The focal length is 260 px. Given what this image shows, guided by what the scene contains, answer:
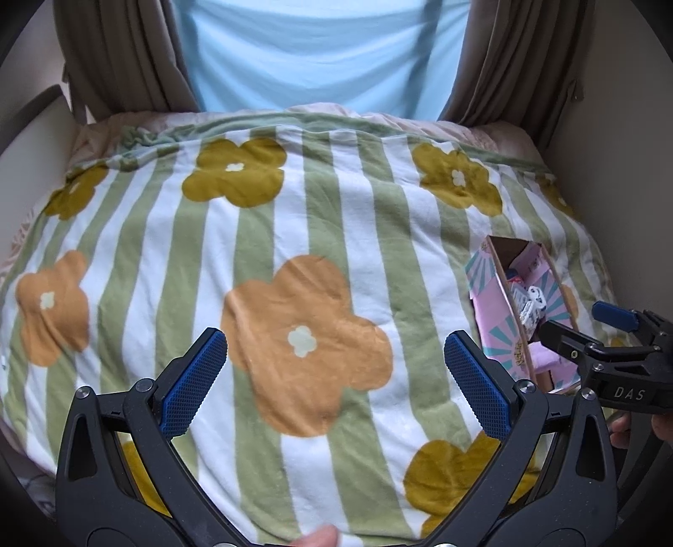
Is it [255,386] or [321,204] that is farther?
[321,204]

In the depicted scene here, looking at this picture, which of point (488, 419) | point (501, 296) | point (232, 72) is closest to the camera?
point (488, 419)

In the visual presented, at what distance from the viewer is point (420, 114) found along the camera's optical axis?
1.01 metres

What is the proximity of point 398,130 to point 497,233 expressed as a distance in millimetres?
412

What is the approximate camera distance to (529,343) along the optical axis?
0.40 metres

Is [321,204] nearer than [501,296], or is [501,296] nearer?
[501,296]

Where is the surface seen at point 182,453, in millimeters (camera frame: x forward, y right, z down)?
(240, -218, 277)

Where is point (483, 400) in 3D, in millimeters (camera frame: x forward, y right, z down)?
(73, 54, 52)

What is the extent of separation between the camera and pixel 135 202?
1.576ft

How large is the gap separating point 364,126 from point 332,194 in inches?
11.51

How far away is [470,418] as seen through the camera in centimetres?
31.1

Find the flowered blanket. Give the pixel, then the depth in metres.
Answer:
(294, 260), 0.460 metres

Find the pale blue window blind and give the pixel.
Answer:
(319,54)

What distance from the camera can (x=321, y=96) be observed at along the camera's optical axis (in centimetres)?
91.6

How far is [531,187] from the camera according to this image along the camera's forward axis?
2.287 ft

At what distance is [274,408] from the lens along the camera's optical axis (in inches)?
12.42

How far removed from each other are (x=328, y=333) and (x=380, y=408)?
145 mm

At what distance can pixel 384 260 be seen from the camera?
48.5cm

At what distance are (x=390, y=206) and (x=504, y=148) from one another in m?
0.65
